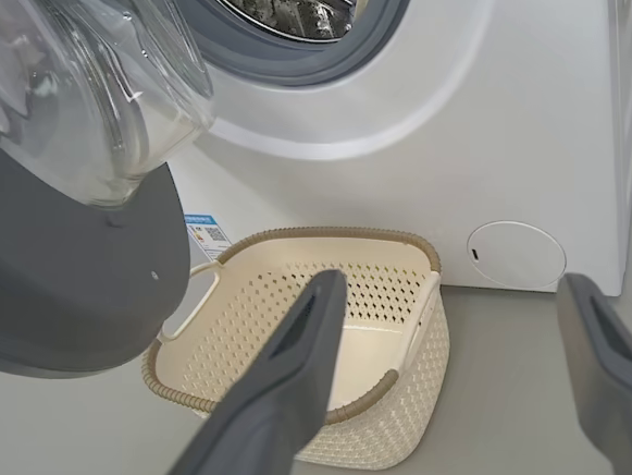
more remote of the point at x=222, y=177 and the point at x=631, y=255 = point at x=222, y=177
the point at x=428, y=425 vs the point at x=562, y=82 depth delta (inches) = 5.7
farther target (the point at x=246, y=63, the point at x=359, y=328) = point at x=359, y=328
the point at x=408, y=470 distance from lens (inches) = 19.5
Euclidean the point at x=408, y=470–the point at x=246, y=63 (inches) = 16.3
